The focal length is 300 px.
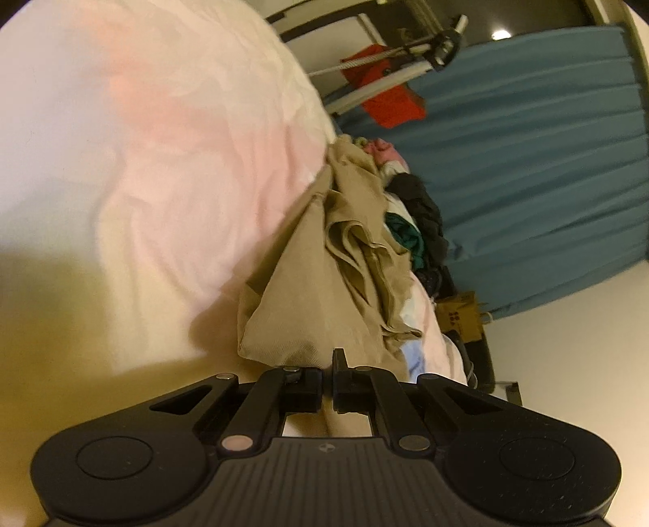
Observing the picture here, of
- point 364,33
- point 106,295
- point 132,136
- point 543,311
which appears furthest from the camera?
point 543,311

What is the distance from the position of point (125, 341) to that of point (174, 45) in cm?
25.5

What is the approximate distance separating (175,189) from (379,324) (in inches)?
8.96

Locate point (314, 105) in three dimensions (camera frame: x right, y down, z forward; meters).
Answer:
(-0.023, -0.292, 0.432)

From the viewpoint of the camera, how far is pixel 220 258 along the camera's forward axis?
0.193 m

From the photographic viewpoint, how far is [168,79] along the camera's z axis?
0.580 feet

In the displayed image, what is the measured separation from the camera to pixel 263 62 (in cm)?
31.2

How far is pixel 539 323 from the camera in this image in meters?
1.769

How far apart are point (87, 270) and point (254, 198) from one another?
0.525 ft

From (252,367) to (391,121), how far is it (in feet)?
3.612

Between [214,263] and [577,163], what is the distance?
6.311 feet

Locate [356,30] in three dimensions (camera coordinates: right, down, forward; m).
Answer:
(0.131, -1.233, 1.079)

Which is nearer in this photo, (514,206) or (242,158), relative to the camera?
(242,158)

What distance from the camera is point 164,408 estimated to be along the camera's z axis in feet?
0.248

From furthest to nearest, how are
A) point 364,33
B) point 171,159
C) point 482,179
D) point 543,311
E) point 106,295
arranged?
point 543,311, point 482,179, point 364,33, point 171,159, point 106,295

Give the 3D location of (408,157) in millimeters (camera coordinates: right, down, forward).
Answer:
(405, -648, 1418)

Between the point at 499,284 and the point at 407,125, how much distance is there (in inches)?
47.73

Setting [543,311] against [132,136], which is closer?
[132,136]

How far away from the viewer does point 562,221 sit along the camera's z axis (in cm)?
142.0

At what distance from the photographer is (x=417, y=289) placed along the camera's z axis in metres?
0.670

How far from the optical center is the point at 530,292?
1.829m

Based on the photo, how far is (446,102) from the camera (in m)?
1.196
